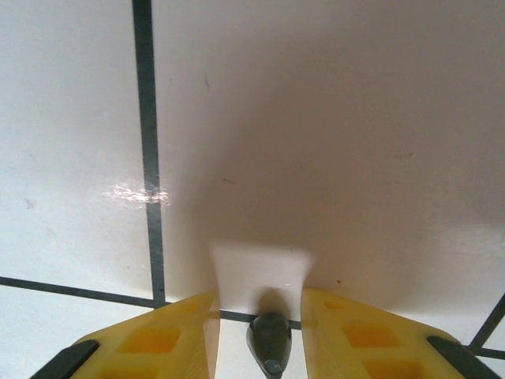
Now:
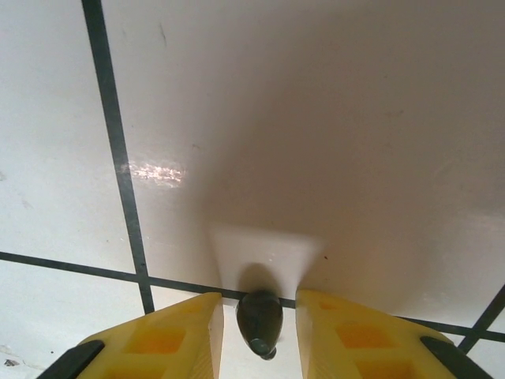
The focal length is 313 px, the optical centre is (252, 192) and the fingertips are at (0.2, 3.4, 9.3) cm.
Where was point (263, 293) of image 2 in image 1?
[273, 316]
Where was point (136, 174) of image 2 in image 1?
[165, 205]
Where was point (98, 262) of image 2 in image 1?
[115, 288]
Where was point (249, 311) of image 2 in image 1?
[261, 333]
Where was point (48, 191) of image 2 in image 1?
[74, 219]
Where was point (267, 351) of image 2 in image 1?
[280, 371]
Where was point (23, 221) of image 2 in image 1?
[43, 248]
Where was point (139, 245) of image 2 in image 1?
[159, 271]
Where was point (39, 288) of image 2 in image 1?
[49, 315]
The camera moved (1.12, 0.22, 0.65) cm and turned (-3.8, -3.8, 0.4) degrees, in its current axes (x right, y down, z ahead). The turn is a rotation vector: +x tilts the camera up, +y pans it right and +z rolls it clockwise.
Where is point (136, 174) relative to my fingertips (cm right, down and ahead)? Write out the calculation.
Match in image 1: (165, 205)
Lens distortion: small
With the camera's turn undone = (165, 205) rotated by (3.8, 3.8, -0.4) degrees = (187, 185)
Shift in x = 187 - 136 = 51 px
Pixels from centre = 187 - 252 = -65 px
Depth = (focal length * move right - pixels from centre * move ahead) / shift = (313 * 1.12 - (-65) * 0.65) / 51 = (350.56 - (-42.25)) / 51 = 392.81 / 51 = 7.7 cm
Right of the camera = (x - centre x) * depth / focal length = (136 - 252) * 7.7 / 313 = -2.9 cm
Down from the camera = (y - centre y) * depth / focal length = (174 - 192) * 7.7 / 313 = -0.4 cm
Offset = (right, down, depth) - fingertips = (-2.9, -0.4, 7.7) - (0.2, 3.4, 9.3) = (-3.1, -3.8, -1.6) cm
Is that point where the fingertips would close? no
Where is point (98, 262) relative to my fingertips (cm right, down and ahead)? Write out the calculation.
Match in image 1: (115, 288)
Lens distortion: small
With the camera's turn undone = (115, 288) rotated by (3.8, 3.8, -0.4) degrees = (142, 264)
Shift in x = 142 - 98 = 44 px
Pixels from centre = 142 - 252 = -110 px
Depth = (focal length * move right - pixels from centre * move ahead) / shift = (313 * 1.12 - (-110) * 0.65) / 44 = (350.56 - (-71.5)) / 44 = 422.06 / 44 = 9.6 cm
Right of the camera = (x - centre x) * depth / focal length = (98 - 252) * 9.6 / 313 = -4.7 cm
Down from the camera = (y - centre y) * depth / focal length = (262 - 192) * 9.6 / 313 = 2.1 cm
Offset = (right, down, depth) - fingertips = (-4.7, 2.1, 9.6) - (0.2, 3.4, 9.3) = (-4.9, -1.3, 0.3) cm
Is that point where the fingertips would close? maybe
